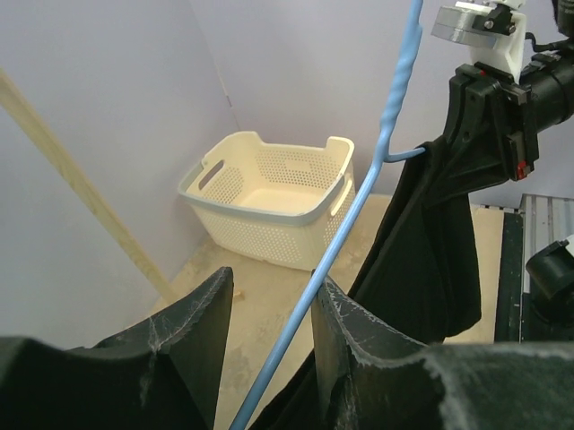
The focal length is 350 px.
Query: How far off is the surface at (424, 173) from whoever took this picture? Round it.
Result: About 0.34 metres from the camera.
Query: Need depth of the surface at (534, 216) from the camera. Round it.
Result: Looks like 0.74 metres.
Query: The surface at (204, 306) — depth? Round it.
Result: 0.10 metres, roughly.
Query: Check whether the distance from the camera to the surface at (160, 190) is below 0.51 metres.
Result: Nope.
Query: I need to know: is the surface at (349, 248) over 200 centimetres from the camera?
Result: Nope.
